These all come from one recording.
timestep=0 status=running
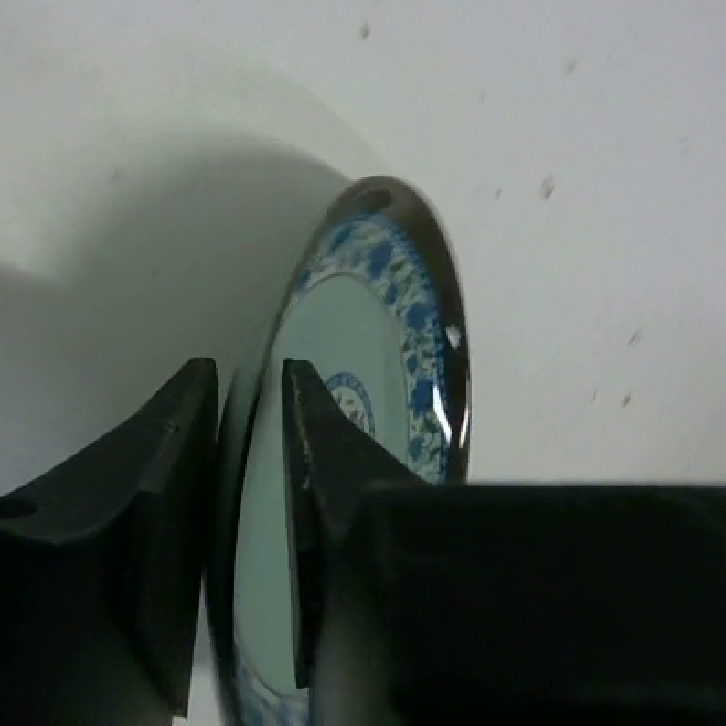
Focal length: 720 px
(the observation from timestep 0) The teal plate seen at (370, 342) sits six centimetres from the gripper's fingertips.
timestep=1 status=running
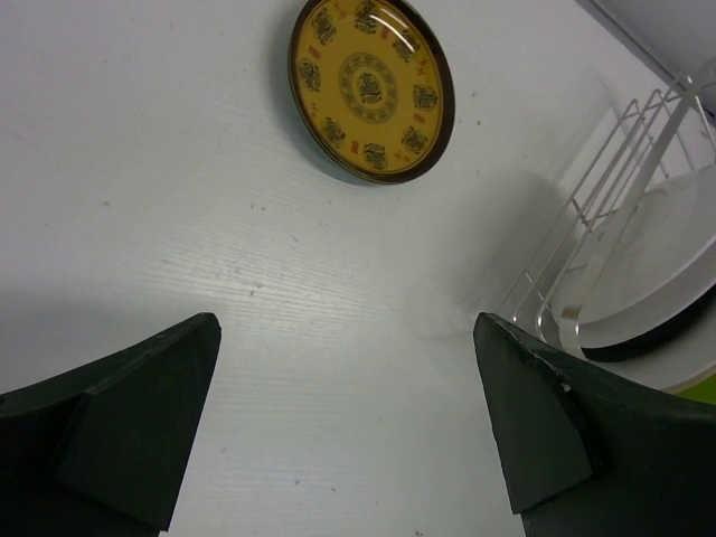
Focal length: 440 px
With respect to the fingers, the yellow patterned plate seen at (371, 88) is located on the right.
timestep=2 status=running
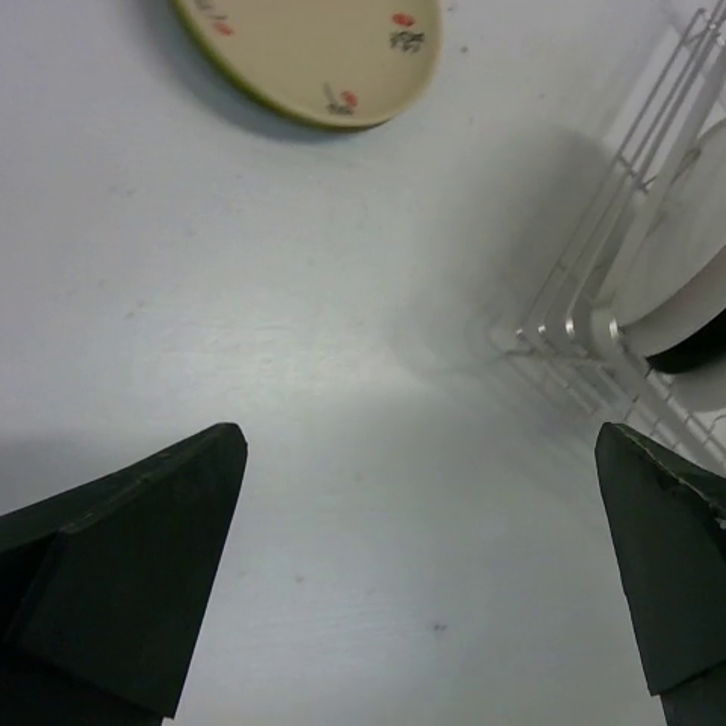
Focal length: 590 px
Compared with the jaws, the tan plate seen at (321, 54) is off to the left.
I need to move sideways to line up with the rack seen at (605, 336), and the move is nine centimetres right.
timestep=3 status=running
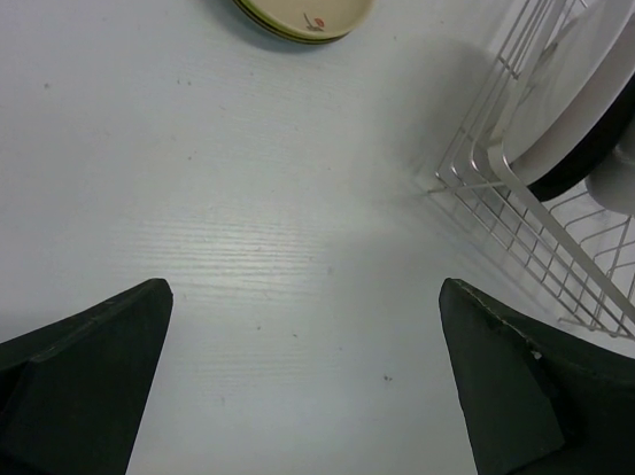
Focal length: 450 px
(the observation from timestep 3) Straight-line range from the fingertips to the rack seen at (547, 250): forty-four centimetres.
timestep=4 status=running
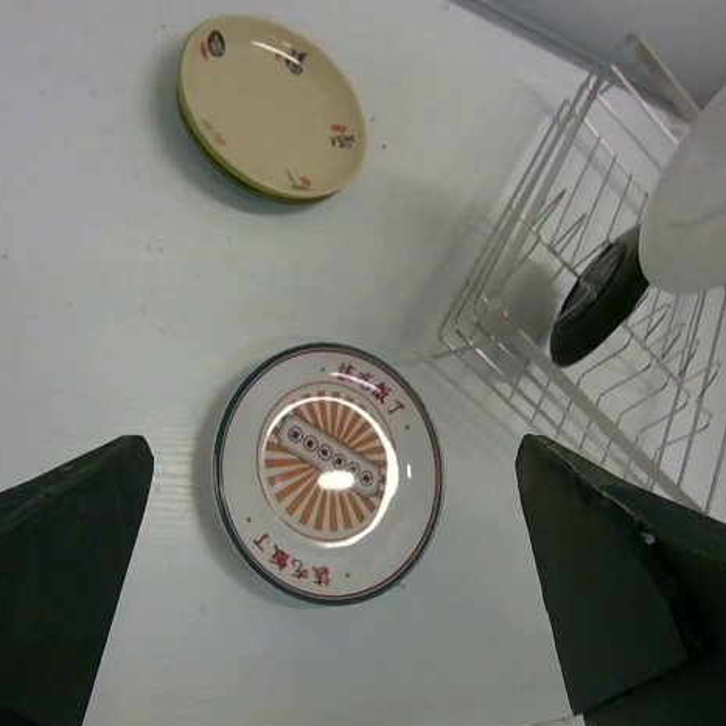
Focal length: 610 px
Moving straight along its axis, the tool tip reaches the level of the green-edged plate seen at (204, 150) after thirty centimetres.
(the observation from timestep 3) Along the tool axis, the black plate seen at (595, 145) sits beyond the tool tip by twenty-one centimetres.
